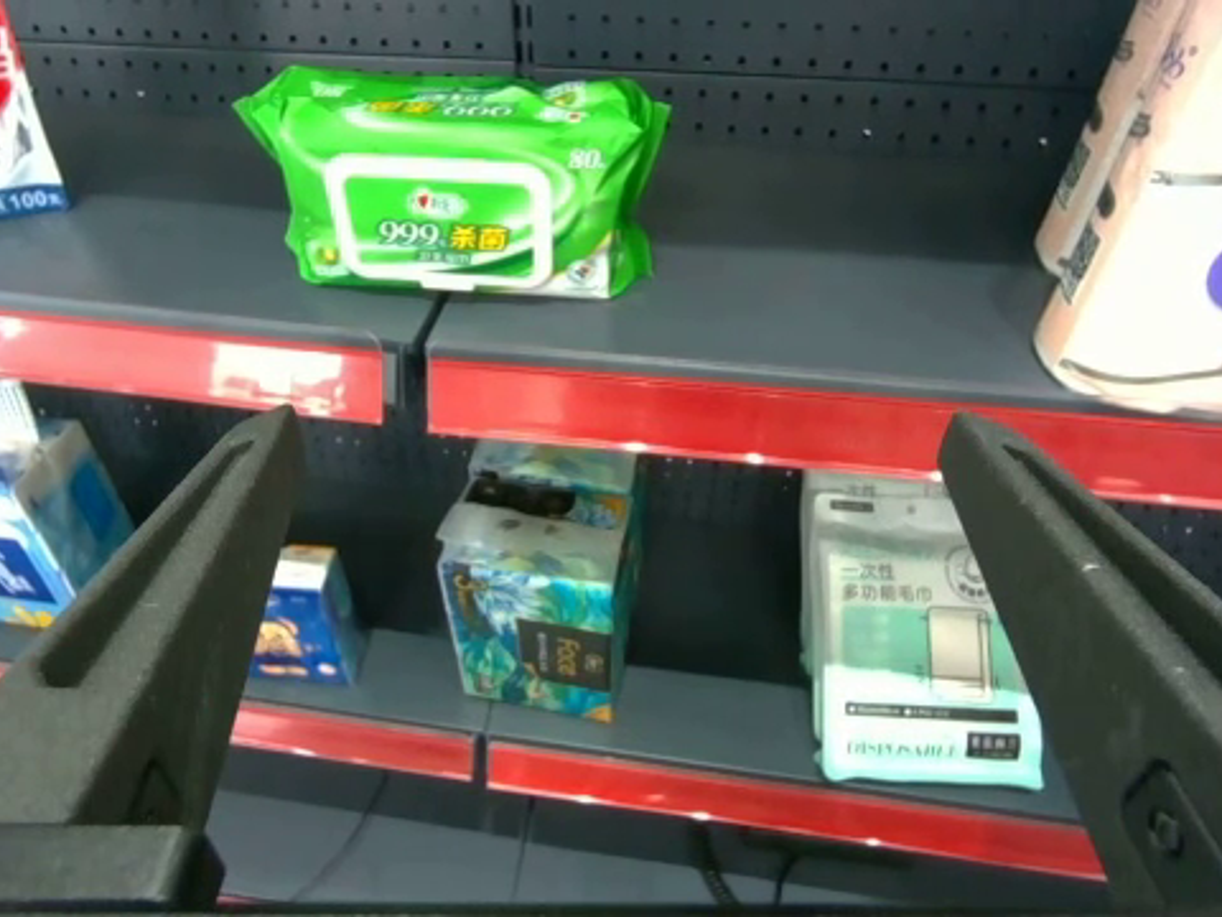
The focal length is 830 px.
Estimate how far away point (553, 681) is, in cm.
67.8
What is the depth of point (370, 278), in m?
0.463
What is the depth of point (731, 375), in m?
0.419
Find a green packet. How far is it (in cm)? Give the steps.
Location: (467, 179)
Endpoints: (283, 175), (642, 190)
Apparent size = √((642 - 283)² + (190 - 175)²) = 359 px
Real size ≈ 18.5 cm
Depth = focal length × real size / apparent size = 830 × 18.5 / 359 = 42.8 cm
